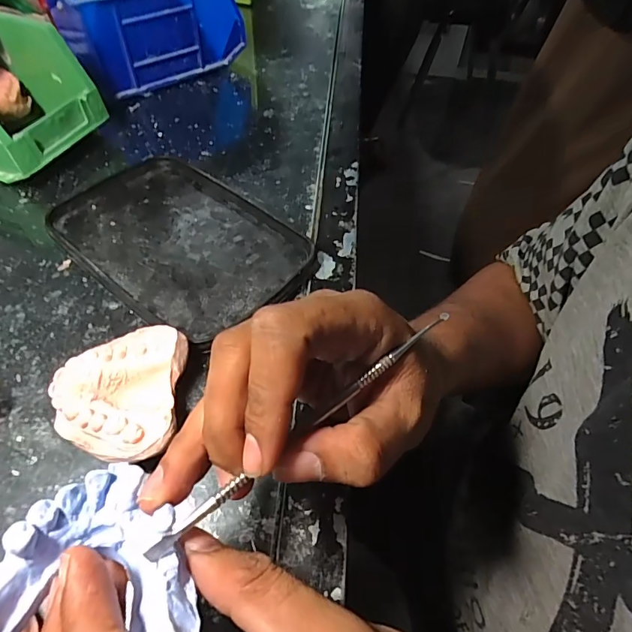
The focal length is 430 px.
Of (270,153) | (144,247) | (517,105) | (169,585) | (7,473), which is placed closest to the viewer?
(169,585)

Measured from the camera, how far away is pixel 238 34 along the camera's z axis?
18.43 inches

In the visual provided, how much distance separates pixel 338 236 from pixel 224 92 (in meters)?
0.25

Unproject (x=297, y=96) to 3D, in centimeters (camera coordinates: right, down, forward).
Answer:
(-2.0, -23.3, 45.2)

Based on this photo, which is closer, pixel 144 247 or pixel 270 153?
pixel 144 247

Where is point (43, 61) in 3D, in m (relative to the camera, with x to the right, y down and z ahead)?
(-0.227, -0.212, 0.355)

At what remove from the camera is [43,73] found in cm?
36.7

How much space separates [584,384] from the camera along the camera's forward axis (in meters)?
0.24

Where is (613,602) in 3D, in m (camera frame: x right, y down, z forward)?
(0.149, 0.144, 0.214)

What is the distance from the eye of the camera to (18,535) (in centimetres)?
12.4

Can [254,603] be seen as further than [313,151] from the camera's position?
No

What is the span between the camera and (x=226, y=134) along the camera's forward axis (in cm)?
40.7

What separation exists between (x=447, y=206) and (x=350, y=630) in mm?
1688

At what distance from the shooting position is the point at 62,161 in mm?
360

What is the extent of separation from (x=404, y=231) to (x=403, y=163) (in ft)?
0.90

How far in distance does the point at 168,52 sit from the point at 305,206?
0.25 meters

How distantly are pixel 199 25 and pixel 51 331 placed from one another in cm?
35.9

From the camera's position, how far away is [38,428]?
226 mm

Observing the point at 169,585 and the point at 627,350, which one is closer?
the point at 169,585

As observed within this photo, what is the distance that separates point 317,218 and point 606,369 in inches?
8.53

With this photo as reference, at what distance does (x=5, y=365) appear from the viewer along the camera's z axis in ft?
0.82

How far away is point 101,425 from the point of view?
203 millimetres

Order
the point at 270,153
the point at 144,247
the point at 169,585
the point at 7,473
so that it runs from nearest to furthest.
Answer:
the point at 169,585
the point at 7,473
the point at 144,247
the point at 270,153
